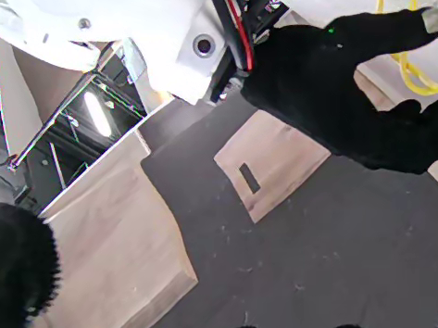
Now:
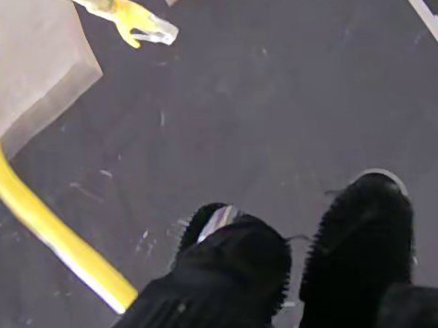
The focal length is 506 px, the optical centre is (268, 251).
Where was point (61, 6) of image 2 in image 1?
[169, 230]
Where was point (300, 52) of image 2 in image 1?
[367, 253]
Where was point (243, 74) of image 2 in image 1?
[317, 275]
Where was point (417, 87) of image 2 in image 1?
out of view
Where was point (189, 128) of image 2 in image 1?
[271, 324]
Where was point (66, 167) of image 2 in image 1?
out of view
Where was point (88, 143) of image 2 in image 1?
out of view
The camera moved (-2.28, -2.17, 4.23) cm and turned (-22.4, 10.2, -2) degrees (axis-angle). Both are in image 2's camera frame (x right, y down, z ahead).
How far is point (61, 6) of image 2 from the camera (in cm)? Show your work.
Same point in image 1: (169, 230)
Lens distortion: small
Without the rotation = (169, 230) rotated by (22.4, -10.2, 2) degrees = (58, 3)
Shift in x = 58 - 61 = -3 px, too small to triangulate
Estimated depth ~ 86.2 cm
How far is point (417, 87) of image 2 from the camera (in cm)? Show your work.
Same point in image 1: out of view, so can't triangulate
Estimated depth ~ 61.9 cm
